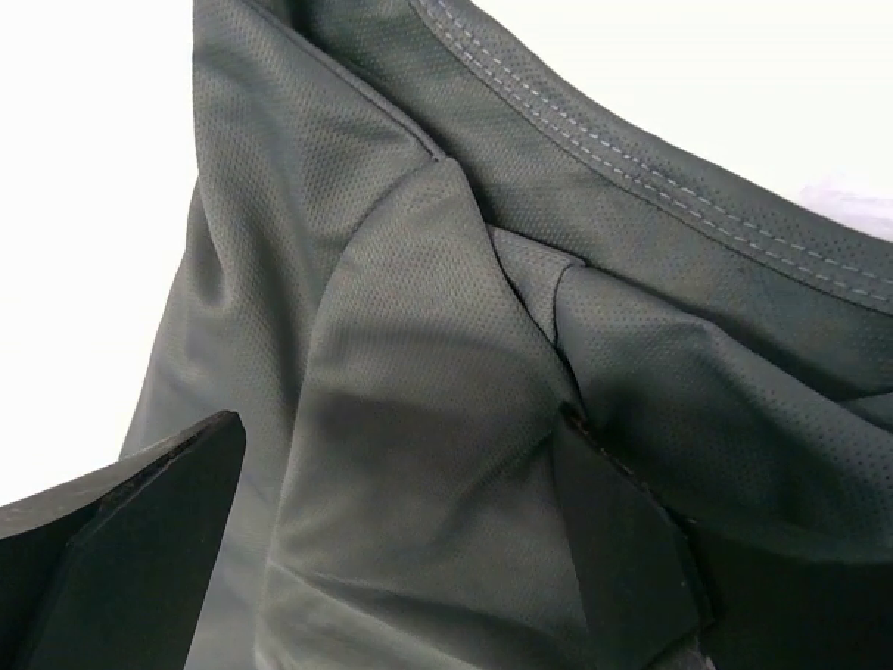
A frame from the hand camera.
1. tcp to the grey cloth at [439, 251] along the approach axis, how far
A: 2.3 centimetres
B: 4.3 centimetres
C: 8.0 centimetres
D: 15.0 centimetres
A
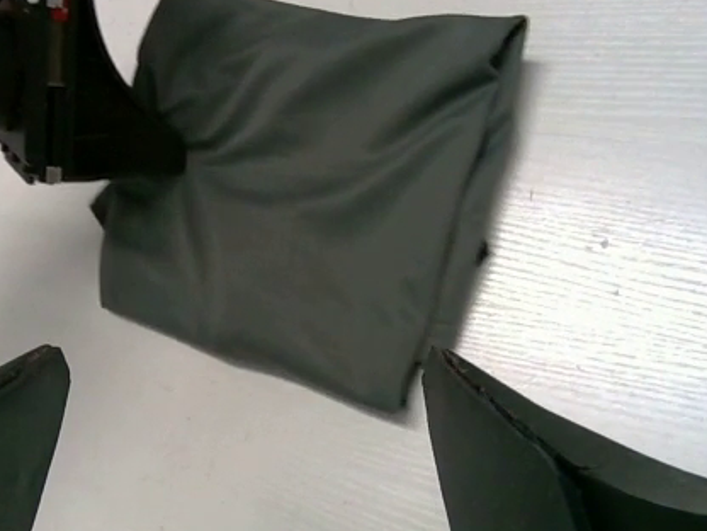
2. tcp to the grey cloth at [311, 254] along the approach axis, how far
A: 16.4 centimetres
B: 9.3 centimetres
A
